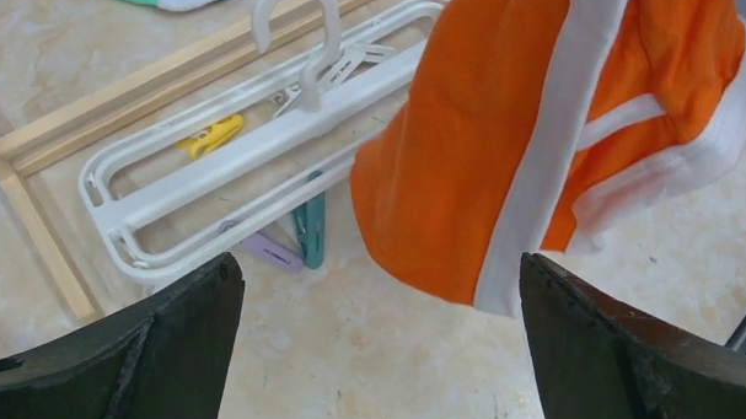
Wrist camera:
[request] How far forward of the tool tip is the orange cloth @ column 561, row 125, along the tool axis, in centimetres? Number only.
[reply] 2.2
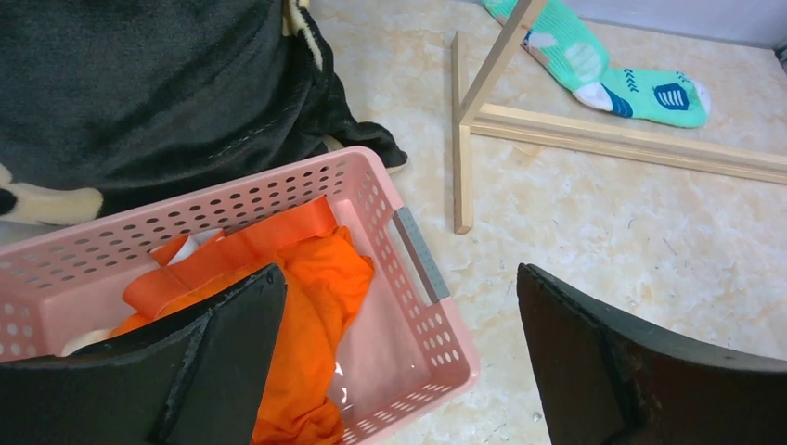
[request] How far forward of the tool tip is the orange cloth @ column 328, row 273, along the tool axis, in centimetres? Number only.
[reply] 11.0
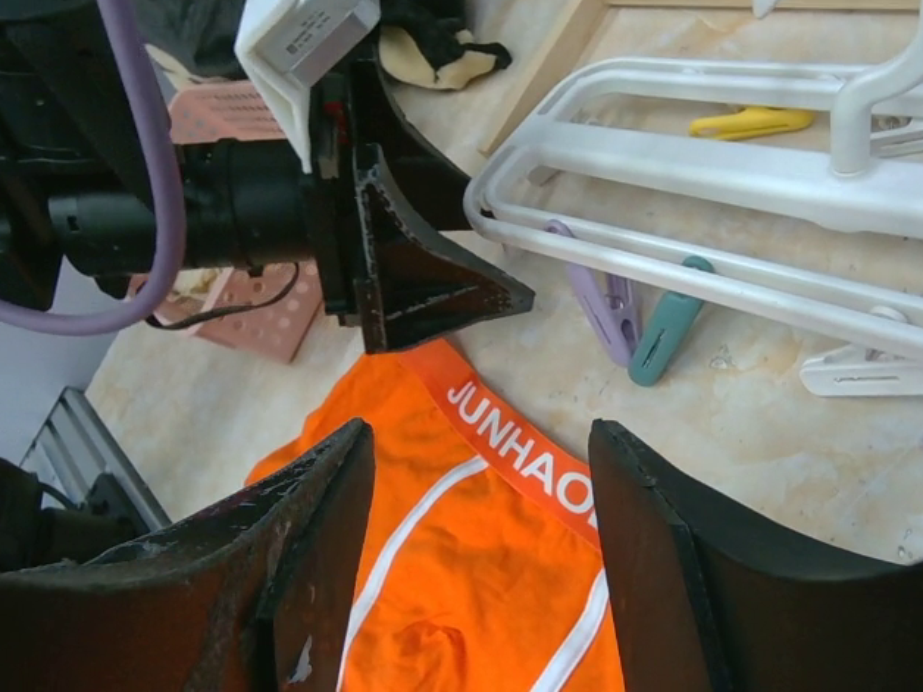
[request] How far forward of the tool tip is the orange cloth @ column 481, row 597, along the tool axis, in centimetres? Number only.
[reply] 1.9
